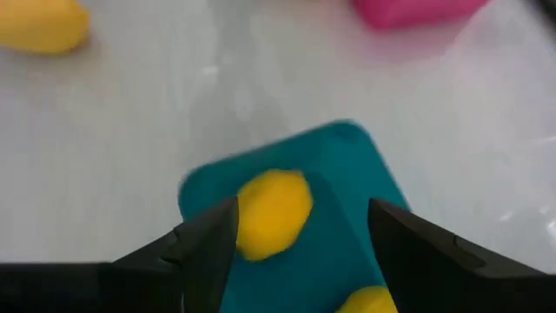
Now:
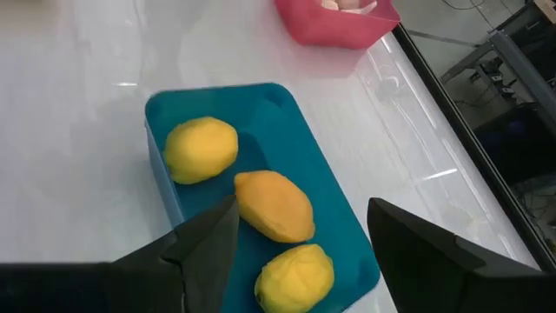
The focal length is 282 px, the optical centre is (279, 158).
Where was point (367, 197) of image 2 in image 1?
[480, 238]
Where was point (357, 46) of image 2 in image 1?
[457, 15]
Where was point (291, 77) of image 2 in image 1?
[367, 81]
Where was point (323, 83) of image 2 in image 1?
[411, 80]
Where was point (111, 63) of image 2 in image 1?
[159, 109]
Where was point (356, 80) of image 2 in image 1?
[458, 65]
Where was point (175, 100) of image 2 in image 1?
[218, 171]
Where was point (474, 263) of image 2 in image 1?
on the gripper
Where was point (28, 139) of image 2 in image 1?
[86, 216]
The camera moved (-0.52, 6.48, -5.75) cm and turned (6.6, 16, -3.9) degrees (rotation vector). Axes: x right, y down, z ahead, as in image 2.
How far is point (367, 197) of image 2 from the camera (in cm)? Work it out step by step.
Match in image 1: (480, 238)
Lens distortion: small
With the camera's turn undone = (480, 238) rotated by (-6.6, -16, 3.9) degrees = (378, 271)
Disparity in y = 271 - 197 = 74 px
Pixels from centre = 271 - 158 = 113 px
Depth = (focal length * move down - pixels from centre * move ahead) / disparity = (282 * 6.48 - 113 * (-5.75)) / 74 = (1827.36 - (-649.75)) / 74 = 2477.11 / 74 = 33.5 cm
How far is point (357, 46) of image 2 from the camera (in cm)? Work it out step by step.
Match in image 1: (457, 15)
Lens distortion: small
With the camera's turn undone = (457, 15) rotated by (-6.6, -16, 3.9) degrees = (363, 76)
Disparity in y = 76 - 46 = 30 px
Pixels from centre = 76 - 158 = -82 px
Depth = (focal length * move down - pixels from centre * move ahead) / disparity = (282 * 6.48 - (-82) * (-5.75)) / 30 = (1827.36 - 471.5) / 30 = 1355.86 / 30 = 45.2 cm
